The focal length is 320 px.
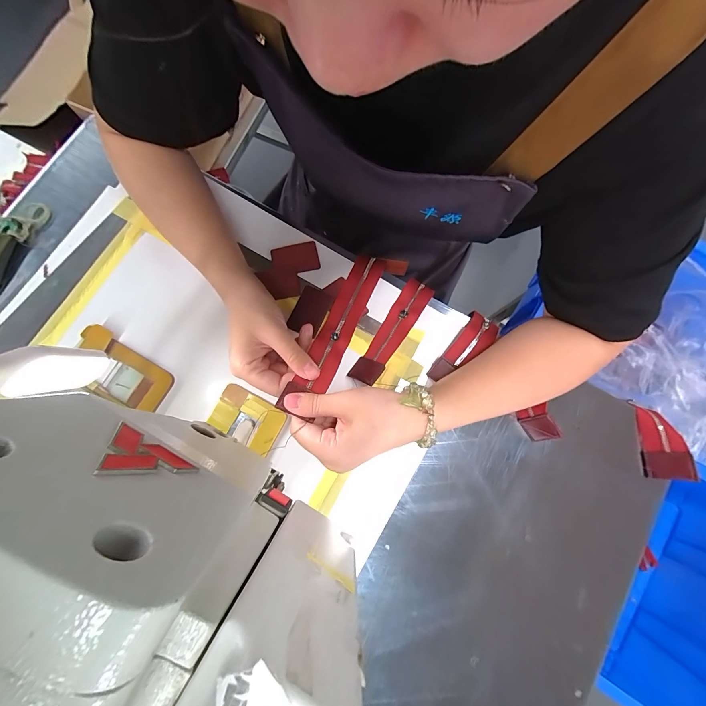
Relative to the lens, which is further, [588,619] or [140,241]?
[140,241]

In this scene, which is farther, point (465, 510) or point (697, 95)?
point (465, 510)

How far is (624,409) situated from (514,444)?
12.3 centimetres

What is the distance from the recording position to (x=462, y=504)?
1.048 feet

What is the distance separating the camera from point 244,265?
320mm

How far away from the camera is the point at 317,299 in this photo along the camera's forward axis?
1.150ft

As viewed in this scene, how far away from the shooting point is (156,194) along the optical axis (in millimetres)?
295

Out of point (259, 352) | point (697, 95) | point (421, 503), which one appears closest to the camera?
point (697, 95)

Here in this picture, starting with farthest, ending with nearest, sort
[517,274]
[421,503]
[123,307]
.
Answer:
[517,274]
[123,307]
[421,503]

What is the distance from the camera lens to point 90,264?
1.175ft

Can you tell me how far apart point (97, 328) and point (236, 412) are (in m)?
0.177

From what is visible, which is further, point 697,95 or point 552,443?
point 552,443

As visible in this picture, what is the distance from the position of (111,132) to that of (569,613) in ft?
2.048

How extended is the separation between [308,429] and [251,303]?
0.407 ft

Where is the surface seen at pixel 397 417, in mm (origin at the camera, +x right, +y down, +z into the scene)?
(35, 51, 250)

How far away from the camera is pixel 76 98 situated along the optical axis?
0.588 m

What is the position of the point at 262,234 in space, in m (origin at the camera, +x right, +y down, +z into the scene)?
(-0.105, -0.136, 0.367)

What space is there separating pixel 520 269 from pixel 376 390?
49.85 inches

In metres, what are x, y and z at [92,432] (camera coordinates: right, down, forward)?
(-0.101, 0.031, 0.122)

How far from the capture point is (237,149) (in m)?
0.688

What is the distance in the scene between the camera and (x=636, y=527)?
1.038ft

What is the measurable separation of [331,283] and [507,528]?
312 millimetres

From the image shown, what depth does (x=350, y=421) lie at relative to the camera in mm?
246
